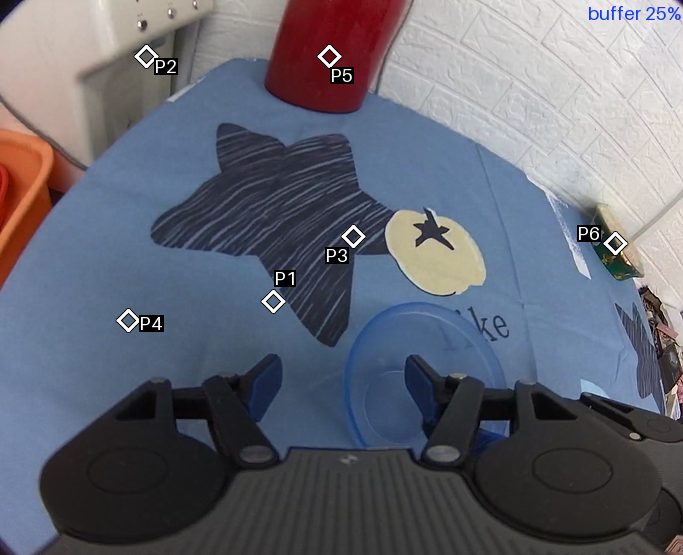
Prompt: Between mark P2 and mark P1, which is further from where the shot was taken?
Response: mark P2

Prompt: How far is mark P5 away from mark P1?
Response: ~278 mm

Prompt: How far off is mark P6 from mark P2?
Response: ~784 mm

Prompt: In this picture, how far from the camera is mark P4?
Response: ~151 mm

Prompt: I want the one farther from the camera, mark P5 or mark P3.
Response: mark P5

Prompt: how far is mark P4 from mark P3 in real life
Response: ~172 mm

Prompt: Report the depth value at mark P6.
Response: ~402 mm

